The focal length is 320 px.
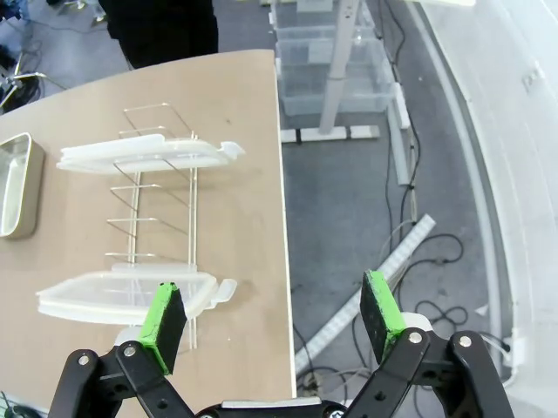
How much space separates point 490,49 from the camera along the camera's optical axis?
106.7 cm

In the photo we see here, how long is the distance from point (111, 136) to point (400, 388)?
55.7cm

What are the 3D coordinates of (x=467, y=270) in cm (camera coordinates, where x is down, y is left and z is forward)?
(26.1, -86.7, 129.8)

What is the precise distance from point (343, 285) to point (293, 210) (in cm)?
39.4

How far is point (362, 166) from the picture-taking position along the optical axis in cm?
147.6

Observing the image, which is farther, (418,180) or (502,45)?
(418,180)

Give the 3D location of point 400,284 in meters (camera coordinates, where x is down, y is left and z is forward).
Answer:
(0.304, -0.515, 1.298)

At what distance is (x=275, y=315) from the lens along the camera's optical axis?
398 mm

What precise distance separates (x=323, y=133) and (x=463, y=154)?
0.761 m

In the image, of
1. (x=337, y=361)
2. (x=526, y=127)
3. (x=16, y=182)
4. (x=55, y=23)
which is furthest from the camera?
(x=55, y=23)

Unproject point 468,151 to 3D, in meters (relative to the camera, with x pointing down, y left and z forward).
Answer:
(-0.320, -0.933, 1.382)

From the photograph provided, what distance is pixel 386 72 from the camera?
1.521 meters

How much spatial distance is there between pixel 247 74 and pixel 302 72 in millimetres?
1080

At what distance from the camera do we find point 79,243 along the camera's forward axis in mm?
423

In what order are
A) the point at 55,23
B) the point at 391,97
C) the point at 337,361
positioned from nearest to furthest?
the point at 337,361 → the point at 391,97 → the point at 55,23

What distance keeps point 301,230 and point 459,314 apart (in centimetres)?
83.0

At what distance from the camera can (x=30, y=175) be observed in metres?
0.437

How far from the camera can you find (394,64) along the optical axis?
168.5 centimetres

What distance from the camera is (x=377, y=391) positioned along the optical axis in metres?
0.072

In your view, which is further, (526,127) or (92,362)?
(526,127)

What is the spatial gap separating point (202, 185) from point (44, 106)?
1.418 feet

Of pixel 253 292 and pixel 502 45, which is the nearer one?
pixel 253 292

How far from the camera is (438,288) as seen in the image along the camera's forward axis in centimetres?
128.7
